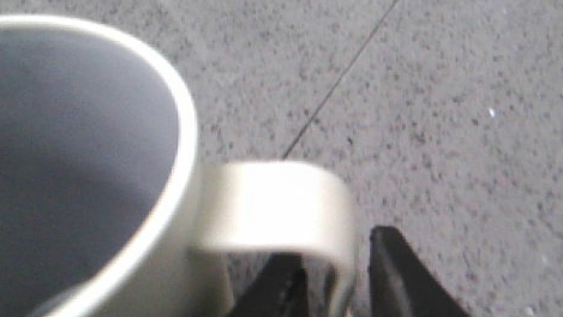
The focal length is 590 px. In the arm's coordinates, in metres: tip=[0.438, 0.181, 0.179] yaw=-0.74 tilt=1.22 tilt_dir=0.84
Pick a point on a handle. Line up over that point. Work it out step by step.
Handle: pixel (277, 205)
Spot straight below the gripper: (342, 275)
Gap right in the picture ≈ -0.009 m
Gap up in the picture ≈ -0.005 m, ignoring height (the point only appears above the landing spot because of the viewpoint)
Picture right, in the arm's axes = (cos(yaw), sin(yaw)) = (cos(-0.74), sin(-0.74)) = (0.738, -0.674)
Picture up, in the arm's axes = (-sin(yaw), cos(yaw)) = (0.674, 0.738)
Move = gap right × picture right + gap up × picture up = -0.009 × (0.738, -0.674) + (-0.005) × (0.674, 0.738) = (-0.010, 0.002) m
Goal = tip + move = (0.438, 0.181) + (-0.010, 0.002) = (0.428, 0.183) m
Distance to move = √((-0.010)² + 0.002²) = 0.010 m
Lined up before moving (within 0.02 m)? 0.010 < 0.02, so yes
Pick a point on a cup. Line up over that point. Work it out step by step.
Cup: pixel (69, 201)
Spot straight below the gripper: (342, 275)
Gap right in the picture ≈ -0.067 m
Gap up in the picture ≈ 0.030 m
Picture right, in the arm's axes = (cos(yaw), sin(yaw)) = (cos(-0.74), sin(-0.74)) = (0.738, -0.674)
Picture up, in the arm's axes = (-sin(yaw), cos(yaw)) = (0.674, 0.738)
Move = gap right × picture right + gap up × picture up = -0.067 × (0.738, -0.674) + 0.030 × (0.674, 0.738) = (-0.029, 0.067) m
Goal = tip + move = (0.438, 0.181) + (-0.029, 0.067) = (0.409, 0.248) m
Distance to move = √((-0.029)² + 0.067²) = 0.073 m
Lined up before moving (within 0.02 m)? 0.073 ≥ 0.02, so no
